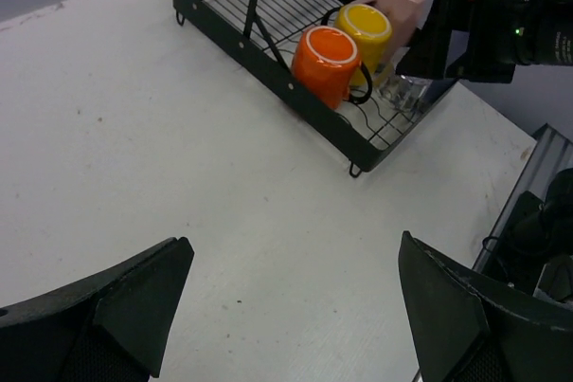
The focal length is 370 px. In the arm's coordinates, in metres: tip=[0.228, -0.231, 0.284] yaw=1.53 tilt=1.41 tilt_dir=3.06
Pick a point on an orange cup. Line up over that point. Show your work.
Orange cup: at (327, 61)
Going straight down, the gripper lands at: (233, 365)
Offset right in the picture ≈ 0.070 m
Offset up in the picture ≈ 0.334 m
Picture right, in the arm's axes = (cos(yaw), sin(yaw)) = (cos(1.53), sin(1.53)) = (0.041, 0.999)
Picture up, in the arm's axes = (-sin(yaw), cos(yaw)) = (-0.999, 0.041)
Move = offset right · picture right + offset up · picture up = 0.070 · (0.041, 0.999) + 0.334 · (-0.999, 0.041) = (-0.331, 0.084) m
New position = tip + move = (0.228, -0.231) + (-0.331, 0.084) = (-0.103, -0.147) m
Distance to move = √((-0.331)² + 0.084²) = 0.341 m
Already lined up (within 0.02 m)? 0.341 ≥ 0.02, so no
